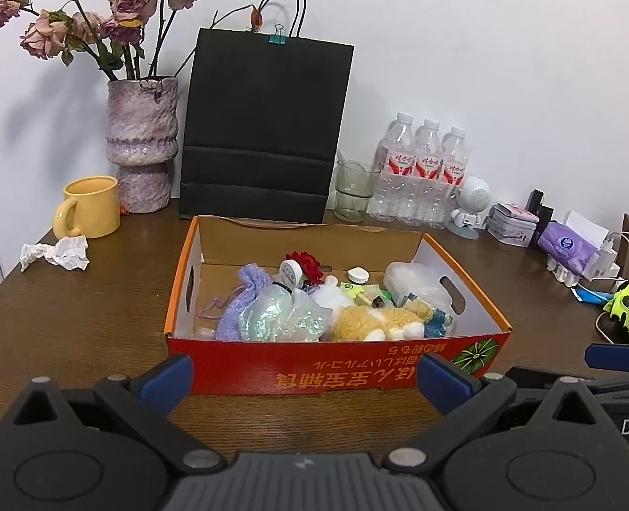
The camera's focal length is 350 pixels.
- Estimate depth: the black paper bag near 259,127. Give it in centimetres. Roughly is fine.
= 54
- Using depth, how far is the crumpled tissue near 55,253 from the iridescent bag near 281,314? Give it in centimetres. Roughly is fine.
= 37
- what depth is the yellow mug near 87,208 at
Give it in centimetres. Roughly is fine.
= 45
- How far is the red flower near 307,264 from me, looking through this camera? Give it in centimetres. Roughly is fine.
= 44
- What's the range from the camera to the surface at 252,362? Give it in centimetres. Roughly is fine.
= 26
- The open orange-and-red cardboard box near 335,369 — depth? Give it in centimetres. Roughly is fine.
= 29
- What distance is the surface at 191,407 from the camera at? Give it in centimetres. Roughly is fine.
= 27
